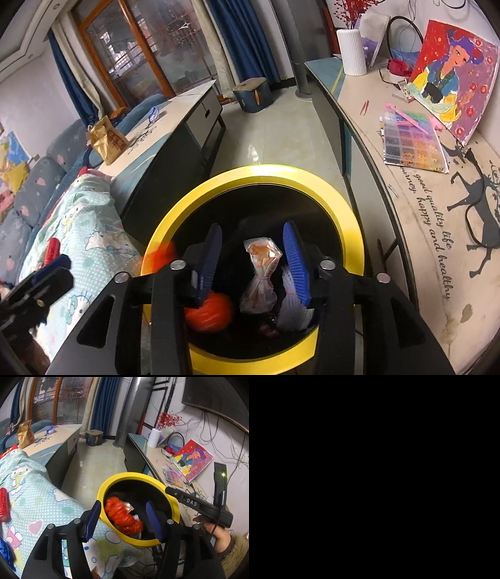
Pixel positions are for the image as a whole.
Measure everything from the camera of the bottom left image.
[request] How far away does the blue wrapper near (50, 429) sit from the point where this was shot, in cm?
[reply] Roughly 73.8 cm.
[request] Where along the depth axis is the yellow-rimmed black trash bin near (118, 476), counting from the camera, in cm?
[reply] Roughly 34.4 cm.
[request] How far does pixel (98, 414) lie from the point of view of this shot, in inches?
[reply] Roughly 58.1 in.
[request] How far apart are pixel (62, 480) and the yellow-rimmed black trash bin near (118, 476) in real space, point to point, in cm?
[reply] Roughly 78.7 cm.
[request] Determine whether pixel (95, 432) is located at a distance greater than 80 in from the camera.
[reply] No.
